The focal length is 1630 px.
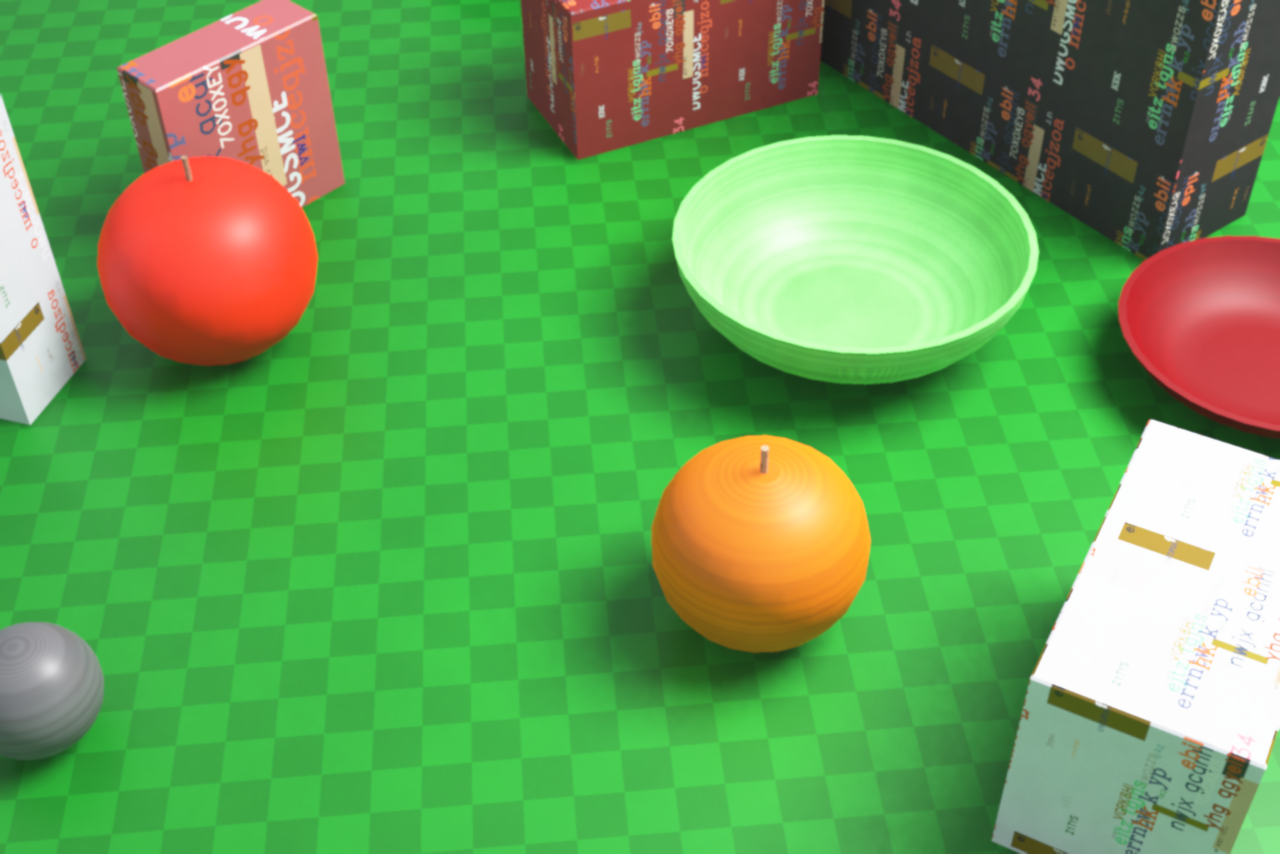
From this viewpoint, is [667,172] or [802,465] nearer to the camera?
[802,465]

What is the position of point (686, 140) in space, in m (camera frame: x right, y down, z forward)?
(0.022, -0.135, 0.772)

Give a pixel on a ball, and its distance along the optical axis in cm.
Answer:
(46, 690), 49.4 cm

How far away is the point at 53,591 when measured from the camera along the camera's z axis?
571mm

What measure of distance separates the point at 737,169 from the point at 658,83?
3.55 inches

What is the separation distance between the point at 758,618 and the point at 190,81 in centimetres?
33.0

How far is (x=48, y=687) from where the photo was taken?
1.622 feet

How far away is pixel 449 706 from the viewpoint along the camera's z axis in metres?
0.532

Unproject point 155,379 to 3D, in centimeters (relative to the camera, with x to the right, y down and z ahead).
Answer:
(-19.3, -1.9, 65.2)

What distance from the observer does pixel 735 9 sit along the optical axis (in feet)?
2.446

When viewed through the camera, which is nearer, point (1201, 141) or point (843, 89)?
point (1201, 141)

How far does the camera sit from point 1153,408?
2.072 feet

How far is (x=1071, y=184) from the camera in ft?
2.344

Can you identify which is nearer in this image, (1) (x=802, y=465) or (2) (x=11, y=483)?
(1) (x=802, y=465)

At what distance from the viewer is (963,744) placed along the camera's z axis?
518mm

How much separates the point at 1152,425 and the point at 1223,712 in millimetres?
110

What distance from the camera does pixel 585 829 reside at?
497 millimetres

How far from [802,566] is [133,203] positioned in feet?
0.967
